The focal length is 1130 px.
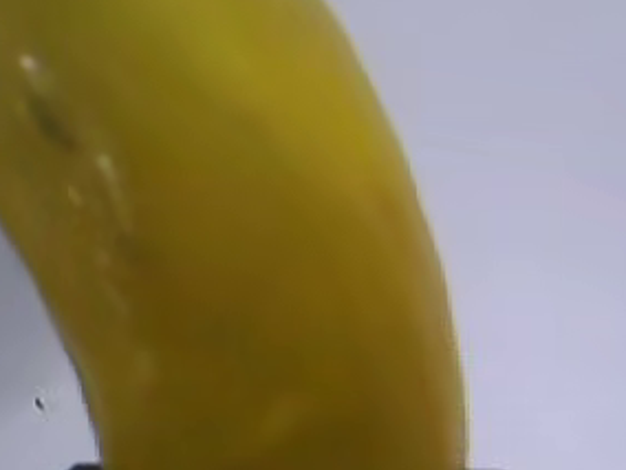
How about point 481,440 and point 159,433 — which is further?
point 481,440

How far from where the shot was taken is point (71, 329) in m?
0.097

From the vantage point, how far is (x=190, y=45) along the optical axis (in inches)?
3.58

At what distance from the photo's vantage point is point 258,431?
0.314 feet

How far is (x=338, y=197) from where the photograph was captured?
95mm

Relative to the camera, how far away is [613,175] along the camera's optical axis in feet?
0.960

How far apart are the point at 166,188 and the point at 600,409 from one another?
232 mm

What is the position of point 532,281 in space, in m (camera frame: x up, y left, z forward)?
(-0.012, -0.057, 0.294)

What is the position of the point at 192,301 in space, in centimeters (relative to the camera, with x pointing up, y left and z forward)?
(-0.5, 1.0, 9.3)

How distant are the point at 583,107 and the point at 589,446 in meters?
0.089

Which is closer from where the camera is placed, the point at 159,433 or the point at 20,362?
the point at 159,433

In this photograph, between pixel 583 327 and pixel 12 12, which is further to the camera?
pixel 583 327

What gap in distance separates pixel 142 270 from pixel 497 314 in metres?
0.212

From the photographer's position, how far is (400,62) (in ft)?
0.937

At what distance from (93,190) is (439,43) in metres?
0.205

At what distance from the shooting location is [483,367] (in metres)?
0.296

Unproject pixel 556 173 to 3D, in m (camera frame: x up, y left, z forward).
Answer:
(0.016, -0.062, 0.291)

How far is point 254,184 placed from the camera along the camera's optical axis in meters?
0.092

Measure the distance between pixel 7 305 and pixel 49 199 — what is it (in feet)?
0.665

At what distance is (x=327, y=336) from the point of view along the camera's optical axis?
0.095m
